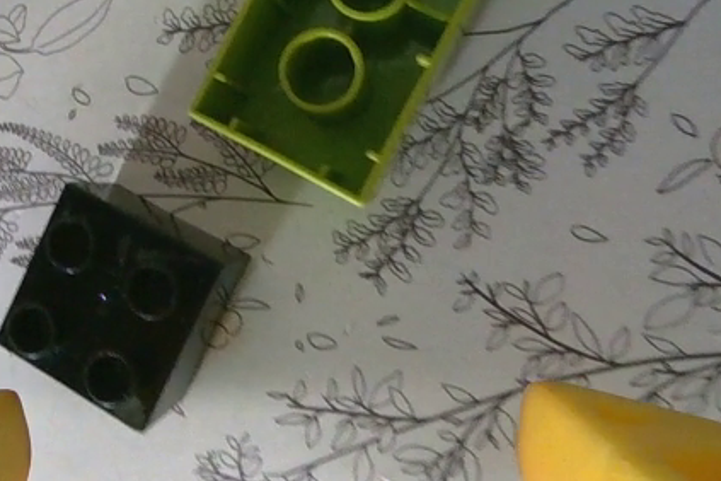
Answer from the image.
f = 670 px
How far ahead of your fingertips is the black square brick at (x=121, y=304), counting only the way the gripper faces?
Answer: 0.8 in
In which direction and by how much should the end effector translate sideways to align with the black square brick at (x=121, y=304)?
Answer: 1.0 in left
